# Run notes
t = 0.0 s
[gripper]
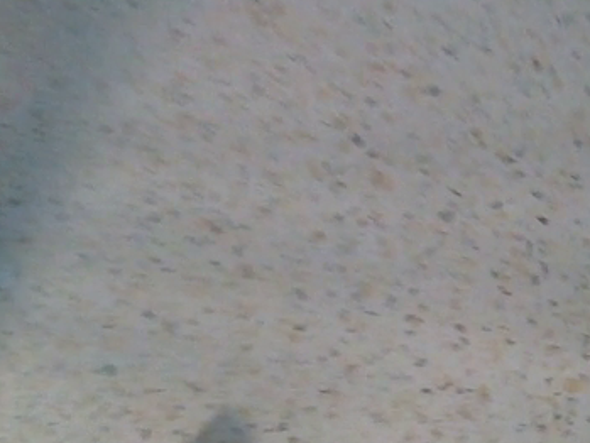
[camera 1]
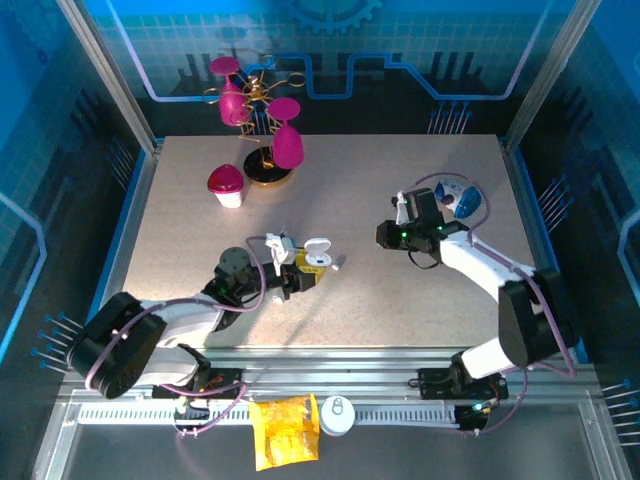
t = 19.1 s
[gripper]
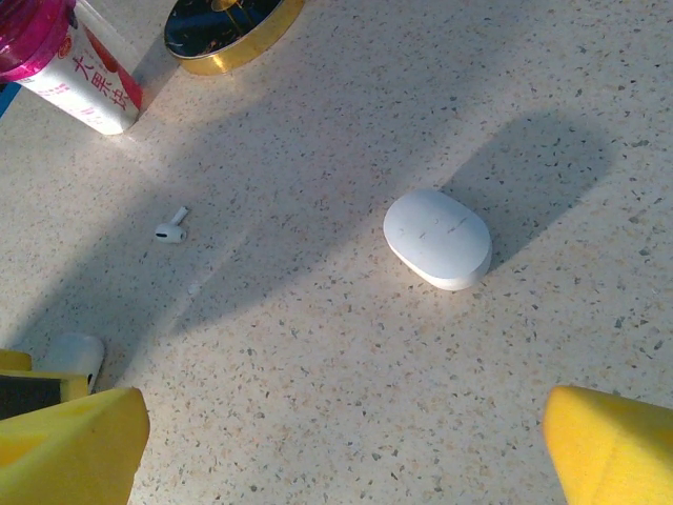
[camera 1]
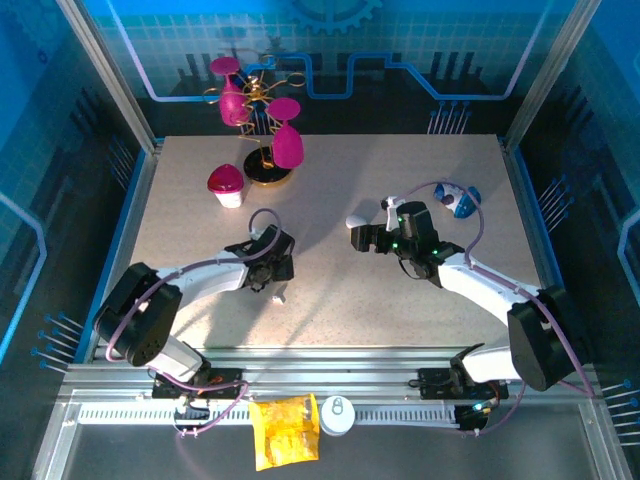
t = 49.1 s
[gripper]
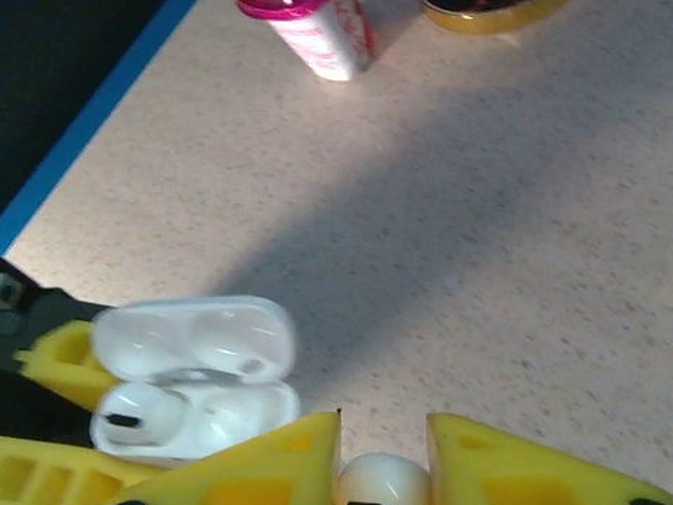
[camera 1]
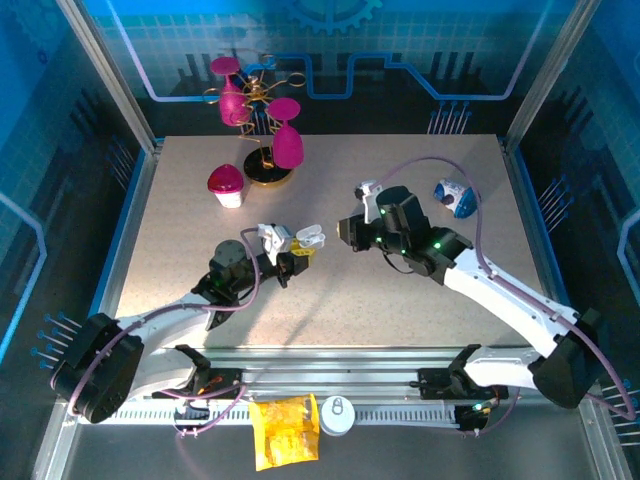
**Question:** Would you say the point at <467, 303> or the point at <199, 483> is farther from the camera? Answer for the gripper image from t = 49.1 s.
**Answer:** the point at <467, 303>

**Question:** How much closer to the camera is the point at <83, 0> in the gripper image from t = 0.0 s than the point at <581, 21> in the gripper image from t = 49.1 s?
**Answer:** 4.2 inches

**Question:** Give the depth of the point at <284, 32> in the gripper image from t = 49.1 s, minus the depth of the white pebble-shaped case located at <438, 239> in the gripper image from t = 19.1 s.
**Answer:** 9.5 inches

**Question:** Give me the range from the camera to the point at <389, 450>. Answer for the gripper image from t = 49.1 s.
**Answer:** 13.3 inches

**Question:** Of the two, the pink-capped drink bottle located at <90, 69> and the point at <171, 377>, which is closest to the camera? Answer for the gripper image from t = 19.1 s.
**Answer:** the point at <171, 377>

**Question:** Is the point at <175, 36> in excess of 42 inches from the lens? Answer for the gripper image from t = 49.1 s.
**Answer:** no

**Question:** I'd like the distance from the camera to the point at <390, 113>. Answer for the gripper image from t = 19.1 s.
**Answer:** 11.2 inches

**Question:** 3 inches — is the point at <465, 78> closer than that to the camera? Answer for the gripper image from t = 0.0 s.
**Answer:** no

